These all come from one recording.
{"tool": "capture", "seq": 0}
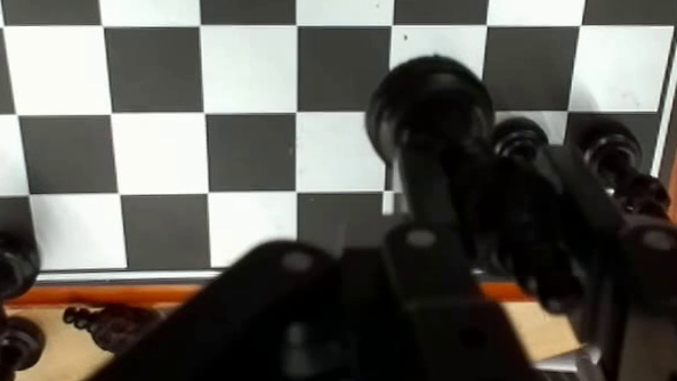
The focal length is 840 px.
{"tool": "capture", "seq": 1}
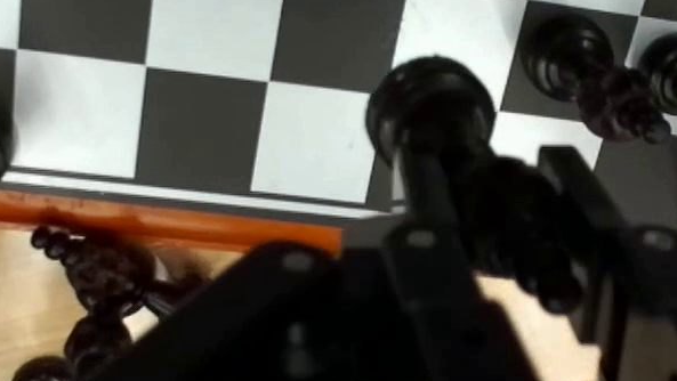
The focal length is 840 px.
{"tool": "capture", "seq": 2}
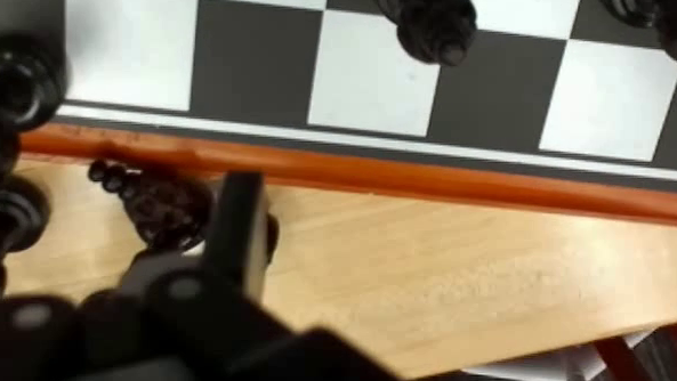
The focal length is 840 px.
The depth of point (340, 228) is 31.6 centimetres.
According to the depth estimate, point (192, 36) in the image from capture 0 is 34.0 centimetres from the camera.
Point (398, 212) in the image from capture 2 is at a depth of 31.4 centimetres.
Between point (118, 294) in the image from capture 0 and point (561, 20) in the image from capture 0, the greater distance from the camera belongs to point (118, 294) in the image from capture 0.
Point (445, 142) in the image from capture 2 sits 28.3 centimetres from the camera.
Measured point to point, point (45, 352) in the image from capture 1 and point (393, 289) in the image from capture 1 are 25.0 centimetres apart.
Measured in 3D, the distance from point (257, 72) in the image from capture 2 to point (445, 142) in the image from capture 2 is 6.8 centimetres.
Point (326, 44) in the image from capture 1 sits 26.8 centimetres from the camera.
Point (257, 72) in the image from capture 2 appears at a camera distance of 26.9 centimetres.
